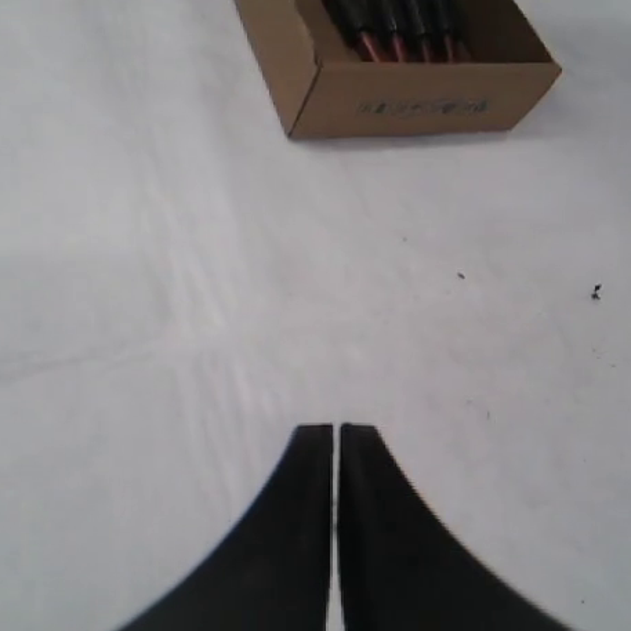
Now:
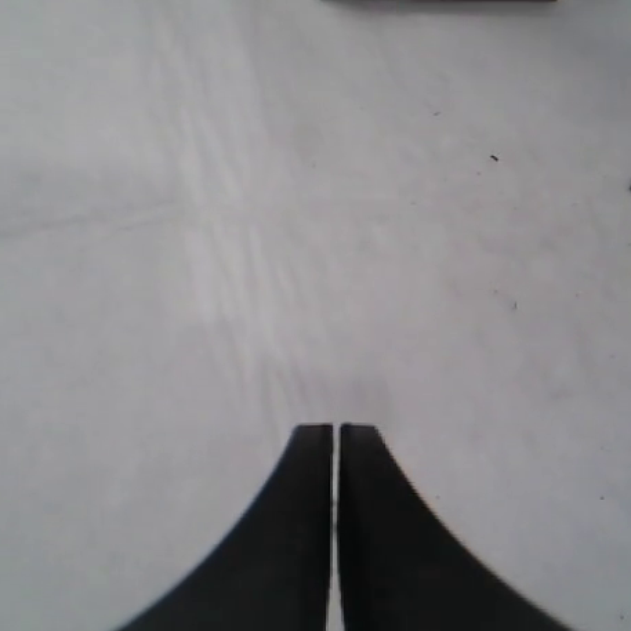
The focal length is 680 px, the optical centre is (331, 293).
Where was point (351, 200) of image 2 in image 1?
[328, 324]
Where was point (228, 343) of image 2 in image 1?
[214, 468]
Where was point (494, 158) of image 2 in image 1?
[461, 276]
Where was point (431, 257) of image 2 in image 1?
[405, 373]
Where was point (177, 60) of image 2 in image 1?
[166, 205]
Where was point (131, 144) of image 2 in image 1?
[124, 285]
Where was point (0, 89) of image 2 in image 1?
[5, 243]
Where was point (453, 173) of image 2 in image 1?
[423, 292]
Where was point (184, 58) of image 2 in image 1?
[172, 204]
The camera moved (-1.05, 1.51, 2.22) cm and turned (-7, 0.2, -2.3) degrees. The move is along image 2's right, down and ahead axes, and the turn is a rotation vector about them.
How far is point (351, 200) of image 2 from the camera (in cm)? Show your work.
Match in image 1: (328, 324)
Lens distortion: small
With the camera's turn undone = (328, 324) rotated by (7, -0.2, 2.3) degrees = (326, 241)
Parallax in y = 241 - 200 = 41 px
Pixels from centre = 241 - 293 = -52 px
Depth = (focal length * move down - pixels from centre * move ahead) / parallax = (680 * 1.51 - (-52) * 2.22) / 41 = (1026.8 - (-115.44)) / 41 = 1142.24 / 41 = 27.9 cm
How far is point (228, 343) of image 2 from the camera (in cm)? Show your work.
Match in image 1: (214, 468)
Lens distortion: small
With the camera's turn undone = (214, 468) rotated by (7, -0.2, 2.3) degrees = (209, 377)
Parallax in y = 377 - 343 = 34 px
Pixels from centre = 377 - 293 = 84 px
Depth = (focal length * move down - pixels from centre * move ahead) / parallax = (680 * 1.51 - 84 * 2.22) / 34 = (1026.8 - 186.48) / 34 = 840.32 / 34 = 24.7 cm
